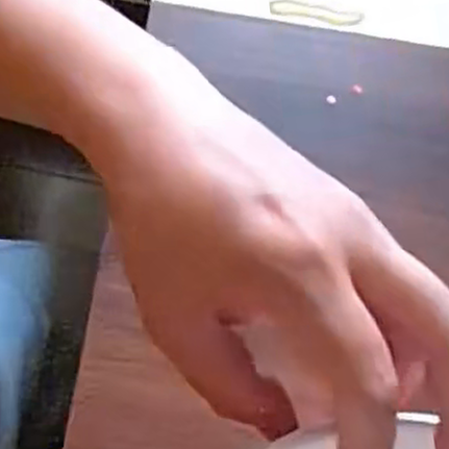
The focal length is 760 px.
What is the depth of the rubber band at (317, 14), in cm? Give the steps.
Endpoints: (268, 5), (362, 21)
Actual size ≈ 5.4 cm
Apparent size = √((362 - 268)² + (21 - 5)²) = 95 px
Depth = focal length × actual size / apparent size = 760 × 5.4 / 95 = 43.2 cm
